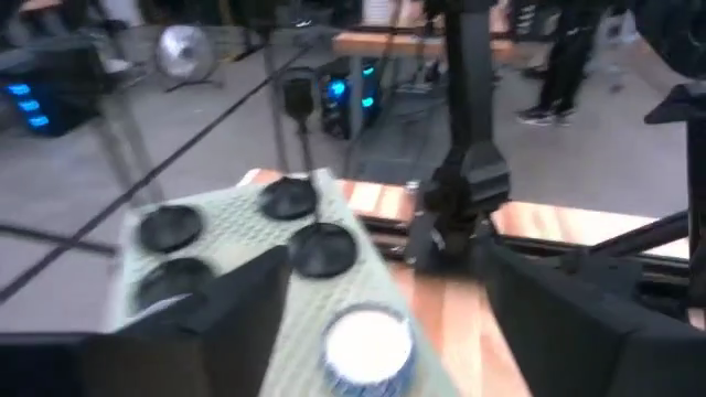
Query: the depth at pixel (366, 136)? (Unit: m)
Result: 2.241 m, roughly.
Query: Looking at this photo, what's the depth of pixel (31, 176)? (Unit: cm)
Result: About 225.7 cm from the camera.
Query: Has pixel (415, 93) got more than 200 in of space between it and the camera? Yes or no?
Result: No.
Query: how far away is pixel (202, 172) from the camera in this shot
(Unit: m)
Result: 2.239 m from the camera.
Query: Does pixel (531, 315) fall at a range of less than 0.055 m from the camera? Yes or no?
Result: No.
